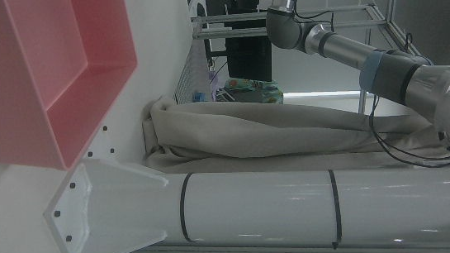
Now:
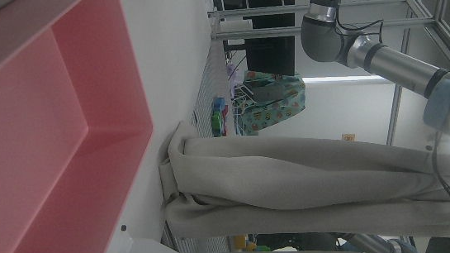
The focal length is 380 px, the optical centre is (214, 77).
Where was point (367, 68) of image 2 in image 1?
[321, 53]
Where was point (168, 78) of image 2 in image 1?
[152, 55]
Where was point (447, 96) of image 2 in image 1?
[375, 62]
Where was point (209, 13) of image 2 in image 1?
[192, 18]
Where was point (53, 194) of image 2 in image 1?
[62, 97]
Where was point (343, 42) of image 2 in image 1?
[301, 30]
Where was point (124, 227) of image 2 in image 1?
[112, 150]
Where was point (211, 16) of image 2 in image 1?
[194, 20]
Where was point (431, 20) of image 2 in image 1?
[383, 21]
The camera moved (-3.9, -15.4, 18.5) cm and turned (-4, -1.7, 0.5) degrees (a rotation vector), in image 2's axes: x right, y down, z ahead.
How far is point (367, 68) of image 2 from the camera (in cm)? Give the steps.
Same point in image 1: (321, 53)
Lens distortion: small
With the camera's turn undone = (321, 53) rotated by (4, 1.7, -0.5) degrees = (334, 25)
Shift in y = 25 − 68 = -43 px
Pixels from centre = 25 − 77 = -52 px
Depth = (focal length × move down − pixels from centre × move ahead) ÷ shift = (380 × (-15.4) − (-52) × 18.5) ÷ (-43) = (-5852 − (-962)) ÷ (-43) = -4890 ÷ (-43) = 113.7 cm
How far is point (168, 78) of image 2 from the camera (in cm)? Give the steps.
Same point in image 1: (152, 55)
Lens distortion: small
With the camera's turn undone = (152, 55) rotated by (4, 1.7, -0.5) degrees = (163, 29)
Shift in y = 29 − 78 = -49 px
Pixels from centre = 29 − 77 = -48 px
Depth = (focal length × move down − pixels from centre × move ahead) ÷ shift = (380 × (-15.4) − (-48) × 18.5) ÷ (-49) = (-5852 − (-888)) ÷ (-49) = -4964 ÷ (-49) = 101.3 cm
